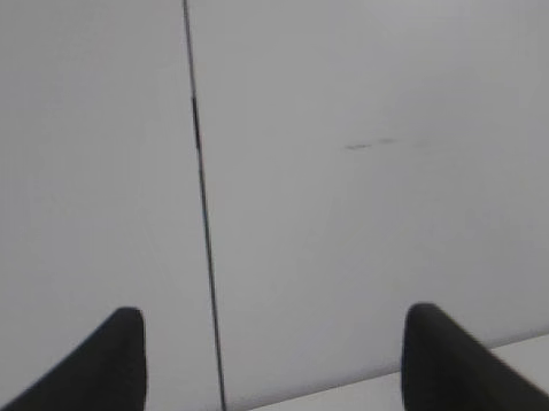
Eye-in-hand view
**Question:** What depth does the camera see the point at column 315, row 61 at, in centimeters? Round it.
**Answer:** 42

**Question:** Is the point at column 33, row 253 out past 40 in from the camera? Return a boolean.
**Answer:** false

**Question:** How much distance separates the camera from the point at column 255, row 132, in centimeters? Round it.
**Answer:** 43

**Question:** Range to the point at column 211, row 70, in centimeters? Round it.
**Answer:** 40

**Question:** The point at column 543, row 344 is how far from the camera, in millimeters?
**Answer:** 555

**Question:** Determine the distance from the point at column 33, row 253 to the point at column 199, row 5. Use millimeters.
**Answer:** 217

